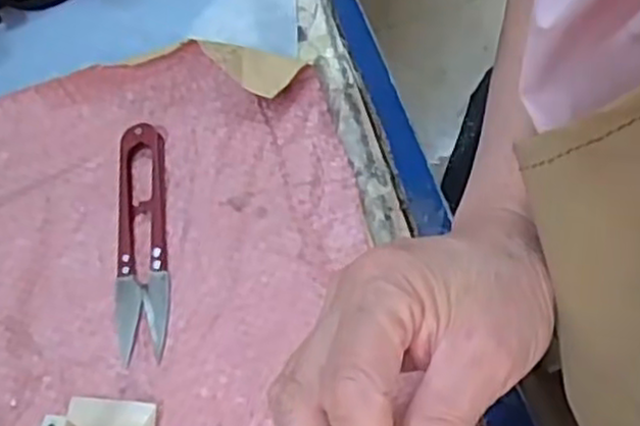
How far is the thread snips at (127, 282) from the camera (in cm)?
36.4
